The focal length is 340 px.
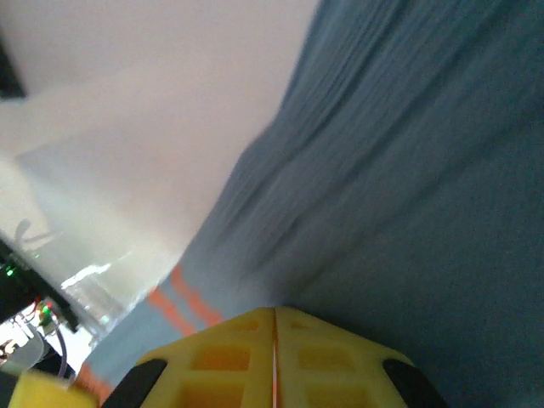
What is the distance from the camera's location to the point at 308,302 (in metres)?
0.10

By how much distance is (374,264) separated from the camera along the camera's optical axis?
77 millimetres

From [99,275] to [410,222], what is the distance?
0.23 meters

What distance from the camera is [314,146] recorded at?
0.07 meters

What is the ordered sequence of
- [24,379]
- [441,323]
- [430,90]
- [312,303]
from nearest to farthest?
[430,90]
[441,323]
[312,303]
[24,379]

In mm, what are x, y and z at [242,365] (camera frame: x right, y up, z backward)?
(-6, -34, -70)

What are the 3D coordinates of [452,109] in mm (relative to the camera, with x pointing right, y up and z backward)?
(28, 15, -51)

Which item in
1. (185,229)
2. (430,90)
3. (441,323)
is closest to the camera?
(430,90)

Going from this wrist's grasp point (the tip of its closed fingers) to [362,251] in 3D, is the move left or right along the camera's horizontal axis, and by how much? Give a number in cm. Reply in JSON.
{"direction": "right", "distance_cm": 2.0}

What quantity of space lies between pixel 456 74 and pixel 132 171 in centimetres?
11.0

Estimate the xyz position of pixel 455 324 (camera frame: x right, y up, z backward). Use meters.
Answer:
(0.039, -0.026, -0.070)

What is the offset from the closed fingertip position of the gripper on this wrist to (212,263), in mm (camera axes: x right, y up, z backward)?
(-22, 12, -27)

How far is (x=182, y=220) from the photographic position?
121 mm

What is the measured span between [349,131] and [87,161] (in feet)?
0.41

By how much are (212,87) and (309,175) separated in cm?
3.2

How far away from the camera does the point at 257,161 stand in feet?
0.27

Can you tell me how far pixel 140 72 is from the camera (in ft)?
0.30

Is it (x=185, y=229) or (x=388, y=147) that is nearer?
(x=388, y=147)

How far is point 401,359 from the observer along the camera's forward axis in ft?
0.21

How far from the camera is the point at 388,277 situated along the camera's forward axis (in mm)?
76

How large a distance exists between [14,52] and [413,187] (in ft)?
0.52

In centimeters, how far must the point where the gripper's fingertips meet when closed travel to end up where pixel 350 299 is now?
2.3

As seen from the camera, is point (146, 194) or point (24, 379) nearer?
point (146, 194)

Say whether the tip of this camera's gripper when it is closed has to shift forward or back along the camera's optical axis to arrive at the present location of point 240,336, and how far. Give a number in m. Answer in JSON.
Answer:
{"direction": "back", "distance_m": 0.021}

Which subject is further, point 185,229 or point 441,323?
point 185,229

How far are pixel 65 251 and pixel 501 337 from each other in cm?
28.8

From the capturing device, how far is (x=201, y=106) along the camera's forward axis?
0.09 m
